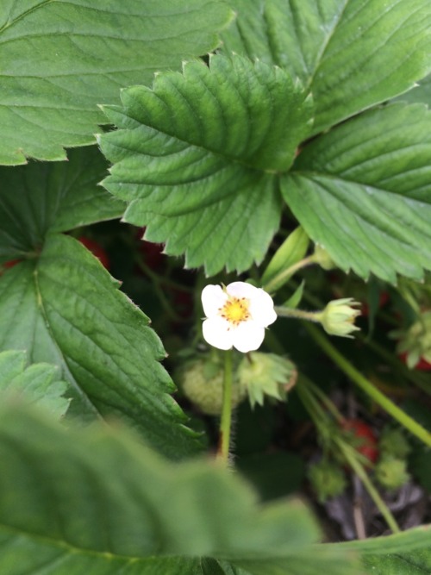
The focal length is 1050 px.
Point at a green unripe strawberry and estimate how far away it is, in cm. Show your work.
Pixel: (207, 385)
Opposite edges: (181, 367), (235, 406)
Apparent size = √((235 - 181)² + (406 - 367)²) = 67 px
Real size ≈ 1.8 cm
Distance = focal length × real size / apparent size = 1050 × 1.8 / 67 = 28.2 cm
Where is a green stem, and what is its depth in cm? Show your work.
Pixel: (342, 447)
Opposite edges: (301, 378), (397, 532)
Apparent size = √((397 - 301)² + (532 - 378)²) = 181 px
Real size ≈ 5.4 cm
Distance = focal length × real size / apparent size = 1050 × 5.4 / 181 = 31.3 cm
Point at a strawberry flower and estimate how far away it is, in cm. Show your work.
Pixel: (236, 315)
Opposite edges: (204, 313), (276, 318)
Apparent size = √((276 - 204)² + (318 - 313)²) = 72 px
Real size ≈ 1.7 cm
Distance = focal length × real size / apparent size = 1050 × 1.7 / 72 = 24.8 cm
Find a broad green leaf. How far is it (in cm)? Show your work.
Pixel: (207, 158)
Opposite edges: (169, 253), (246, 59)
Apparent size = √((246 - 169)² + (253 - 59)²) = 209 px
Real size ≈ 5.0 cm
Distance = focal length × real size / apparent size = 1050 × 5.0 / 209 = 25.1 cm
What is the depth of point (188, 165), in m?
0.250
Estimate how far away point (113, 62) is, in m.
0.255
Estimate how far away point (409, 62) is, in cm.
25.8
